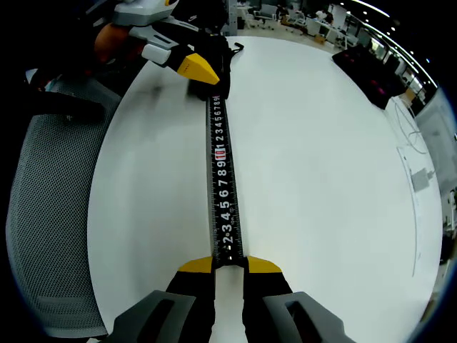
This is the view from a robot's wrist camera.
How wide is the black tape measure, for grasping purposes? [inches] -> 0.9 inches.
